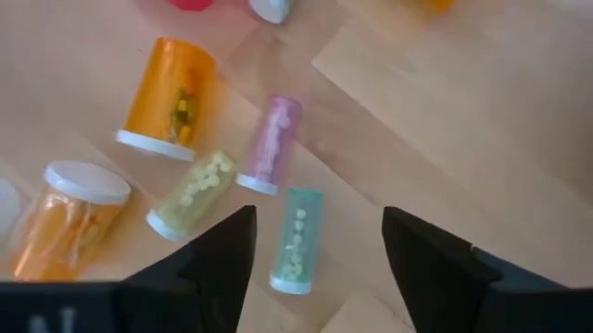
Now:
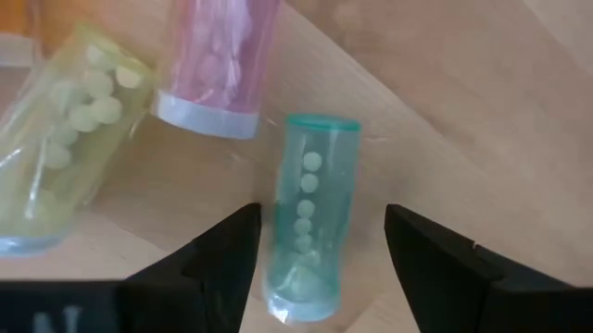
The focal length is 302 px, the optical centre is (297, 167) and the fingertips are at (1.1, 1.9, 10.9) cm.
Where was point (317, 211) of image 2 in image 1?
[302, 241]
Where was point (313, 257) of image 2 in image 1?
[298, 268]
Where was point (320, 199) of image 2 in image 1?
[304, 235]
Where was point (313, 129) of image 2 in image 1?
[301, 194]
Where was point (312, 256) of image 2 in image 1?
[298, 267]
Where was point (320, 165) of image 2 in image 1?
[304, 215]
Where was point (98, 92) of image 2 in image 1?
[211, 173]
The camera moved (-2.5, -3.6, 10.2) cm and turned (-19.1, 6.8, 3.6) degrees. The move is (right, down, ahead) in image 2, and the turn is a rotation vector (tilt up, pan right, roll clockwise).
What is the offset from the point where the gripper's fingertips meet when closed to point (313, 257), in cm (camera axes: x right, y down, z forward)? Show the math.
Match in image 1: (298, 268)
Lens distortion: small
Without the rotation = (298, 268) rotated by (19.1, -6.8, -3.6) degrees = (266, 165)
Disparity in y = 165 − 257 = -92 px
Pixels from centre = 165 − 167 = -2 px
Depth = (focal length × move down − pixels from centre × move ahead) / disparity = (302 × (-3.6) − (-2) × 10.2) / (-92) = (-1087.2 − (-20.4)) / (-92) = -1066.8 / (-92) = 11.6 cm
Right of the camera = (x − centre x) × depth / focal length = (313 − 297) × 11.6 / 302 = 0.6 cm
Down from the camera = (y − centre y) × depth / focal length = (257 − 167) × 11.6 / 302 = 3.5 cm
Offset = (right, down, depth) − fingertips = (0.6, 3.5, 11.6) − (1.1, 1.9, 10.9) = (-0.5, 1.6, 0.7) cm
Would closing now pinch that exact spot? maybe
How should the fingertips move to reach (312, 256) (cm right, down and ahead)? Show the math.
Match in image 1: (298, 267)
Lens distortion: small
Without the rotation = (298, 267) rotated by (19.1, -6.8, -3.6) degrees = (265, 164)
Disparity in y = 164 − 256 = -92 px
Pixels from centre = 164 − 167 = -3 px
Depth = (focal length × move down − pixels from centre × move ahead) / disparity = (302 × (-3.6) − (-3) × 10.2) / (-92) = (-1087.2 − (-30.6)) / (-92) = -1056.6 / (-92) = 11.5 cm
Right of the camera = (x − centre x) × depth / focal length = (312 − 297) × 11.5 / 302 = 0.6 cm
Down from the camera = (y − centre y) × depth / focal length = (256 − 167) × 11.5 / 302 = 3.4 cm
Offset = (right, down, depth) − fingertips = (0.6, 3.4, 11.5) − (1.1, 1.9, 10.9) = (-0.5, 1.5, 0.6) cm
Would closing now pinch that exact spot? maybe
